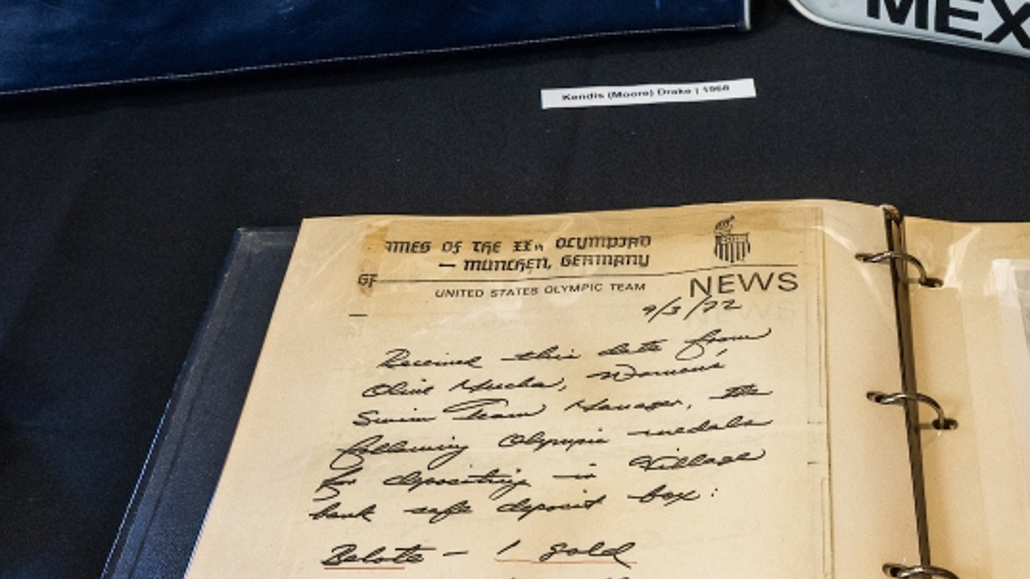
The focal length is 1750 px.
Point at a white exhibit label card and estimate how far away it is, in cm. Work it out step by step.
Pixel: (649, 94)
Edge pixels: (543, 98), (754, 89)
Size in pixels = √((754 − 543)² + (98 − 89)²) = 211 px
True size ≈ 9.7 cm
Distance = focal length × true size / size in pixels = 1750 × 9.7 / 211 = 80.5 cm
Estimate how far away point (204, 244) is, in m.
0.731
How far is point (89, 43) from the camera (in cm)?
78.5
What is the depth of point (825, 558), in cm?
58.1
